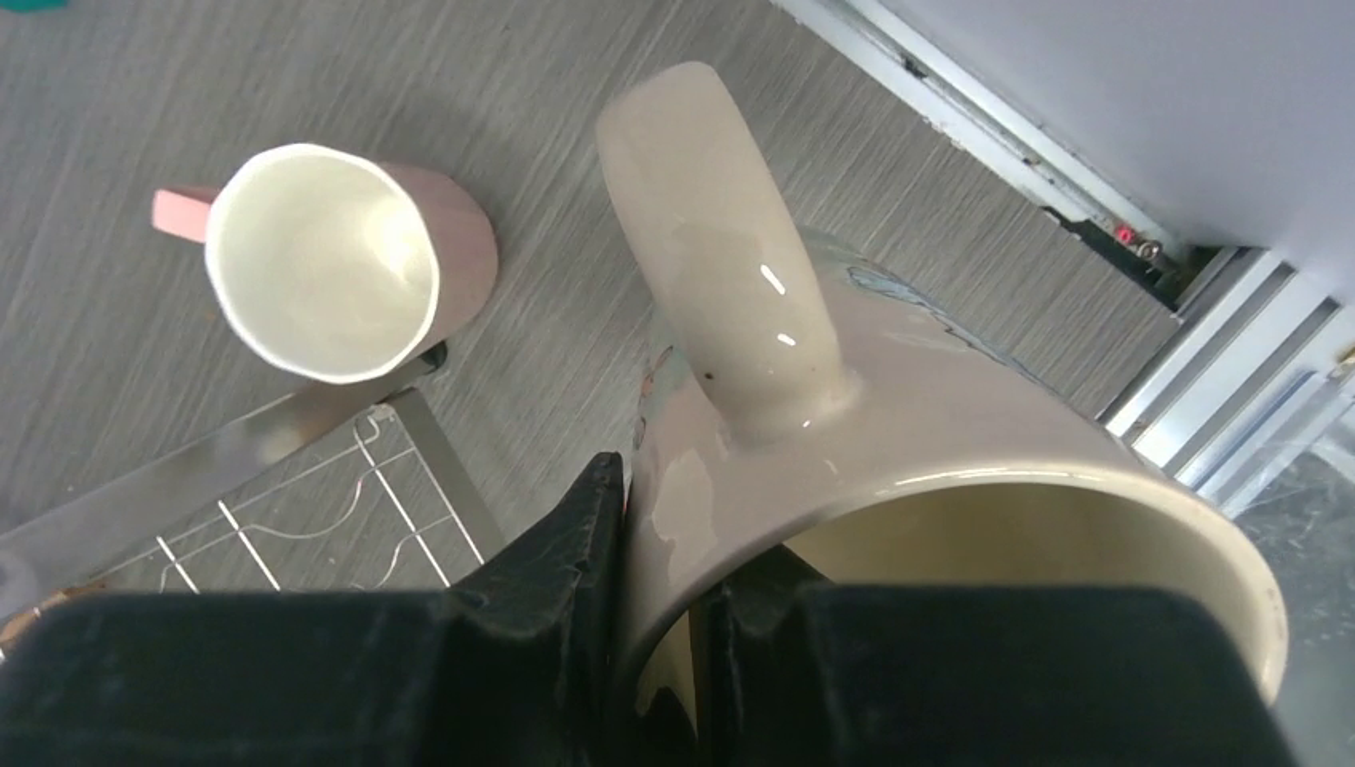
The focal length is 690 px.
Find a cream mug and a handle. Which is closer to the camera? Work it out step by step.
Cream mug: pixel (345, 240), depth ≈ 30.4 cm
Handle: pixel (181, 203), depth ≈ 24.7 cm
Depths: 24.7 < 30.4
Answer: handle
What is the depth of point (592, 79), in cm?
32.5
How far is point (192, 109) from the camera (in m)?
0.334
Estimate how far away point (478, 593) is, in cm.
7.9
